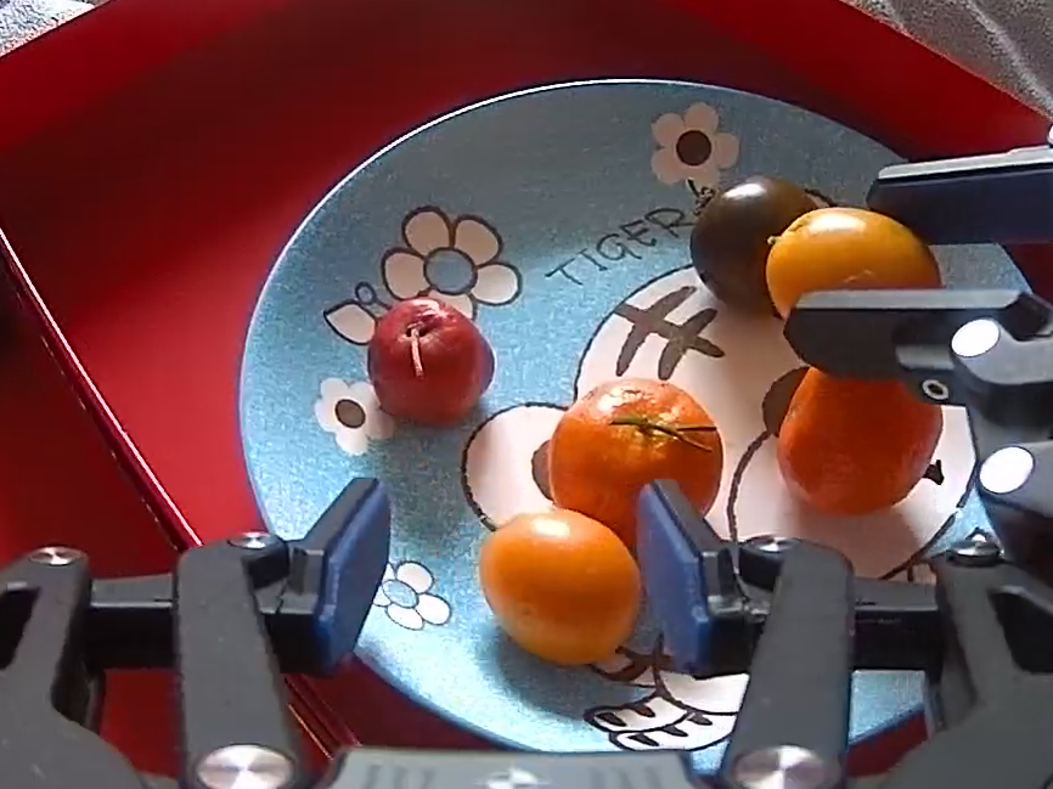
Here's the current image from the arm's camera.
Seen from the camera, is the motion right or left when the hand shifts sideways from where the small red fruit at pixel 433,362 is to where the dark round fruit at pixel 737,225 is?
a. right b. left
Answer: a.
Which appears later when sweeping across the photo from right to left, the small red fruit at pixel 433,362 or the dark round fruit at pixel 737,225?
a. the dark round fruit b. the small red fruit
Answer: b.
